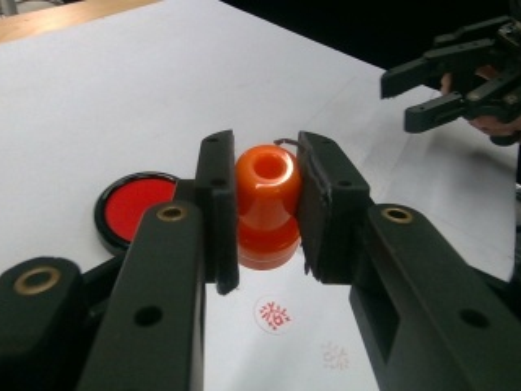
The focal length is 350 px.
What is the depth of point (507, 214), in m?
0.308
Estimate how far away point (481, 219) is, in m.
0.295
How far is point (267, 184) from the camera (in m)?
0.099
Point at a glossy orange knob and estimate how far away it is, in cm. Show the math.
Pixel: (267, 178)
Edge pixels: (268, 145), (268, 267)
Size in the image = 267 − 145 = 122 px
True size ≈ 3.9 cm
Distance from the camera = focal length × true size / size in the image = 350 × 3.9 / 122 = 11.2 cm
